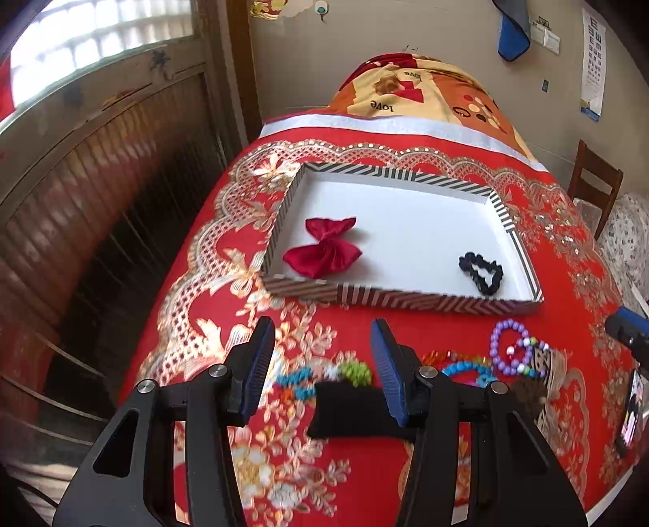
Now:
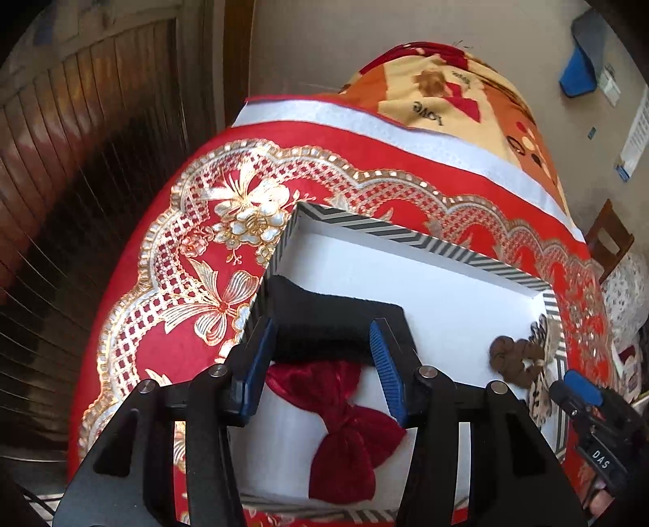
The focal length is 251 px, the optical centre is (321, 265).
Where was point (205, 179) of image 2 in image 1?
[249, 166]
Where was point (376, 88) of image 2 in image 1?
[348, 98]
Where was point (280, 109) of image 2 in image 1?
[287, 123]
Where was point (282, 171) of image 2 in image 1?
[294, 155]
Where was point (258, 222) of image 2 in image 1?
[284, 181]
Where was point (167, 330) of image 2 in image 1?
[237, 230]
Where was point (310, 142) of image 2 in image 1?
[308, 137]
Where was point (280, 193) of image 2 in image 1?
[295, 165]
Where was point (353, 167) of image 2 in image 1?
[335, 146]
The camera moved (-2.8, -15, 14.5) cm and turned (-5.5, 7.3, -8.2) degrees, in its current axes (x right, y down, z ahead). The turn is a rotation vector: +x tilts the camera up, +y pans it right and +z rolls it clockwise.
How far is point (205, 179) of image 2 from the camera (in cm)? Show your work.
In image 1: (249, 166)
Lens distortion: too large to triangulate
Depth ≈ 24.3 cm
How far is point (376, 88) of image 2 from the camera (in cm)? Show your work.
In image 1: (348, 98)
Lens distortion: too large to triangulate
Depth ≈ 32.6 cm
